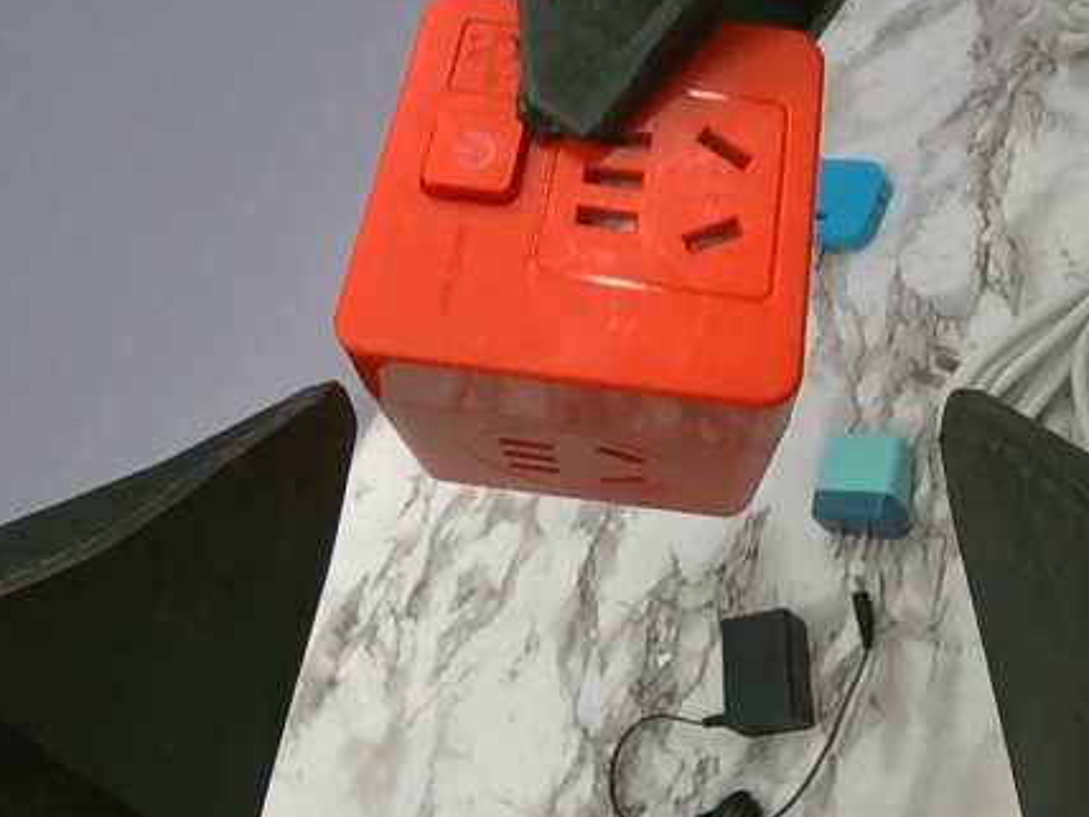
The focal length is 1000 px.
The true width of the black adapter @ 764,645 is 0.04 m.
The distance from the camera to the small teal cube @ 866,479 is 0.47 m.
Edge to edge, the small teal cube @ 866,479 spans 0.04 m.
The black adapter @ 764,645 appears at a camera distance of 0.45 m.
